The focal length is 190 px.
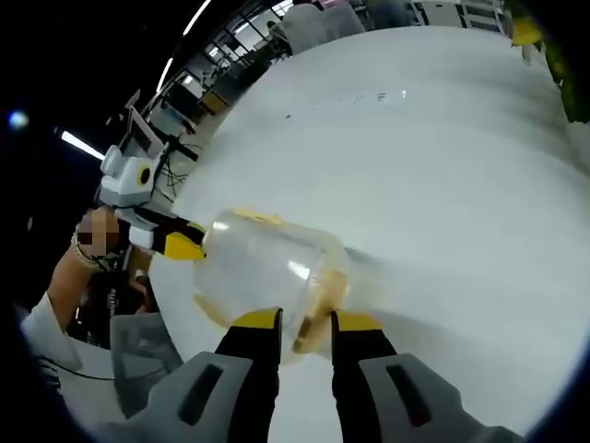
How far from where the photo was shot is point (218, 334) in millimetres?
254

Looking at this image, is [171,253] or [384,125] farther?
[384,125]

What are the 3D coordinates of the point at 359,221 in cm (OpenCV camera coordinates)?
(6.1, -0.3, 20.6)

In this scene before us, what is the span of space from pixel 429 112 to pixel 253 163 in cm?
33.7

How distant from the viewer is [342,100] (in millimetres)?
316

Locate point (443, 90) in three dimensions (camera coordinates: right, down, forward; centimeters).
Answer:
(22.8, -21.6, 19.6)

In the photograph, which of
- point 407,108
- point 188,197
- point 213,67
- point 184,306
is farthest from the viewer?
point 213,67

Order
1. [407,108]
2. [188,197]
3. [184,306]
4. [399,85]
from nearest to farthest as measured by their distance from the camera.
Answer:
[407,108] < [399,85] < [184,306] < [188,197]

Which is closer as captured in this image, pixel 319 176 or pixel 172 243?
pixel 172 243

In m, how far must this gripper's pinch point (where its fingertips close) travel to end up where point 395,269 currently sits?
0.085

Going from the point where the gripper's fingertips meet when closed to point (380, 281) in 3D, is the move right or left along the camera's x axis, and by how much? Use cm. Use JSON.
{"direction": "right", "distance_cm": 6.2}

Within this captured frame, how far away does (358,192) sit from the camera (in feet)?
0.724

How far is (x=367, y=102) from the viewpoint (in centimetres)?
27.5

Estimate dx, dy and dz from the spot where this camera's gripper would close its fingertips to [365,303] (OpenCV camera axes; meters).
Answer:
(0.048, 0.019, 0.040)

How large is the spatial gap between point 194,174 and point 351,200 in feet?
2.087

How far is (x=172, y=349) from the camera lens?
1.062 ft

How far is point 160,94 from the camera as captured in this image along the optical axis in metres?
3.708

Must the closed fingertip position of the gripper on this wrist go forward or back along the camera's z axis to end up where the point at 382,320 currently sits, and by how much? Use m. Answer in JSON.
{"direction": "forward", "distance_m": 0.025}

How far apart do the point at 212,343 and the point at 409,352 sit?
0.285m

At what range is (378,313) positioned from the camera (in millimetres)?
157

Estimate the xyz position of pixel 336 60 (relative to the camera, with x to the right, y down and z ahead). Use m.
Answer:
(0.103, -0.496, 0.428)

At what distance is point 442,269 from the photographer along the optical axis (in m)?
0.139

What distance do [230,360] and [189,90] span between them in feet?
21.393

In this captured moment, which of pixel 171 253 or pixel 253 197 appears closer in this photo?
pixel 171 253

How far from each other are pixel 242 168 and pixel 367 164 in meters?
0.281

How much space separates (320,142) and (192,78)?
247.24 inches

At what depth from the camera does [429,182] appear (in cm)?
17.5
